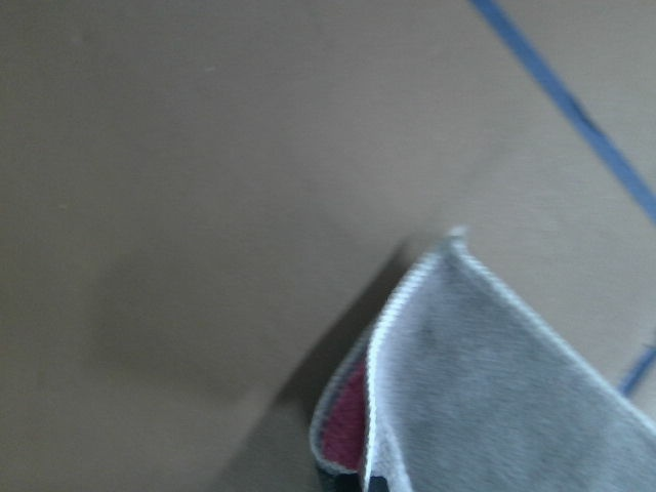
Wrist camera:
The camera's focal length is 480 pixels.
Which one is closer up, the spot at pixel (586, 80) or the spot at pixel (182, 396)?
the spot at pixel (182, 396)
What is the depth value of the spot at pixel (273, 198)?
~18.5 cm
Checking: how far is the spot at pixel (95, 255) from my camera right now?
~17.1 cm
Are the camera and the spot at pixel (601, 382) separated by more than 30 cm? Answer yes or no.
no
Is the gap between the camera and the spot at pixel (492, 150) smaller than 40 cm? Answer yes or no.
yes
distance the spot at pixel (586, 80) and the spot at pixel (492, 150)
~6.0 cm
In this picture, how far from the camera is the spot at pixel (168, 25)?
~18.0 cm
